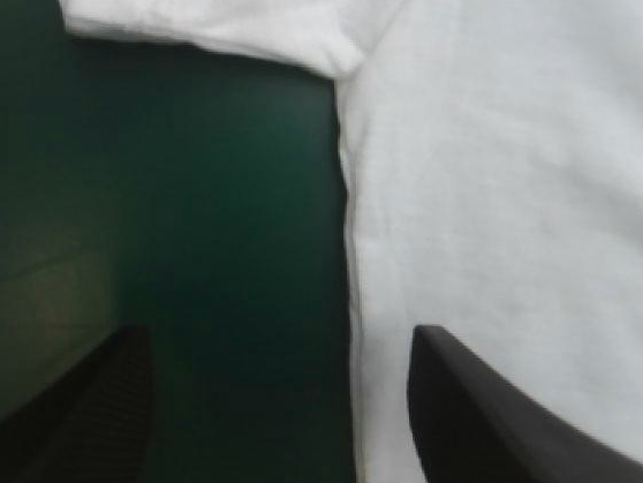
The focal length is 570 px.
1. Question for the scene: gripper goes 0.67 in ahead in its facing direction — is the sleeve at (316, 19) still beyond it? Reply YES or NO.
YES
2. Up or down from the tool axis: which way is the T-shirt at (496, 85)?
up
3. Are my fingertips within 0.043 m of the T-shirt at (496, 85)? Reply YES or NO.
NO
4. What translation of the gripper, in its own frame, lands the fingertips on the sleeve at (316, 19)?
right by 0.3 in, up by 2.7 in, forward by 1.5 in
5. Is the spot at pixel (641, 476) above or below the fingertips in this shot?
below
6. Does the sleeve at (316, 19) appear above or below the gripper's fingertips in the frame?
above
